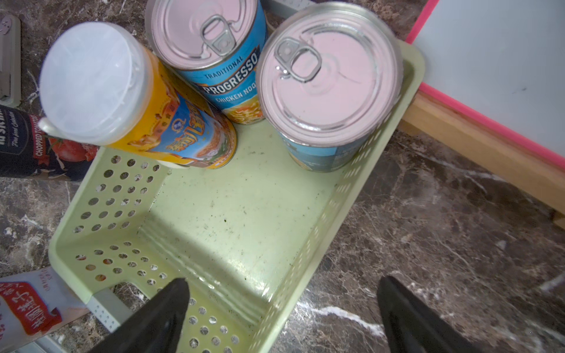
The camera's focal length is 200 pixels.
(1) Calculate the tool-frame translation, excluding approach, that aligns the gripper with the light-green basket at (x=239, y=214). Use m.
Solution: 0.051 m to the left / 0.056 m down
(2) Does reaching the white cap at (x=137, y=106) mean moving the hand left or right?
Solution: left
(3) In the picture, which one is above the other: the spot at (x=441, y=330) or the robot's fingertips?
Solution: the robot's fingertips
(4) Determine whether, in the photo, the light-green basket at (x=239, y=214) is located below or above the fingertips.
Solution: above
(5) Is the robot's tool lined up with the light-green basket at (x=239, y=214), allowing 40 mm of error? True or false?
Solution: false
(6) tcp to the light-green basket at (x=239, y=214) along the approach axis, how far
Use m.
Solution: 0.131 m
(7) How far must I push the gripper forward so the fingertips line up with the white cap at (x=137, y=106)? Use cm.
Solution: 5.3 cm
